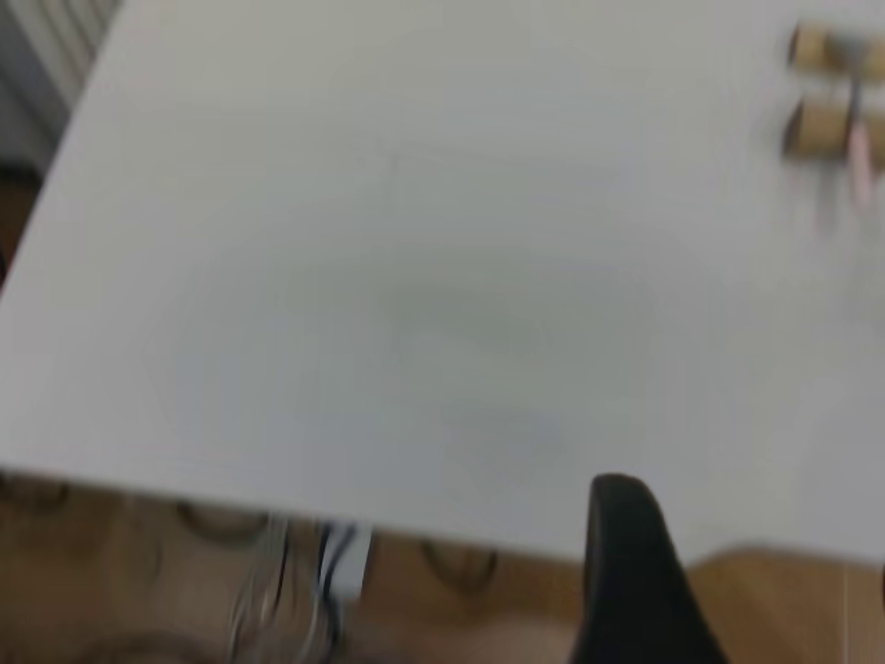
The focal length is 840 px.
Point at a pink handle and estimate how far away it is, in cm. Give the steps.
Pixel: (859, 137)
Endpoints: (856, 124), (864, 209)
Span in the image = √((864 - 856)² + (209 - 124)²) = 85 px
Actual span ≈ 5.3 cm
Distance = focal length × actual span / span in the image = 840 × 5.3 / 85 = 52.4 cm
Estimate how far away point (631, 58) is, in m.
0.590
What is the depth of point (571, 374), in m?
0.497
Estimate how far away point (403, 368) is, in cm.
49.9
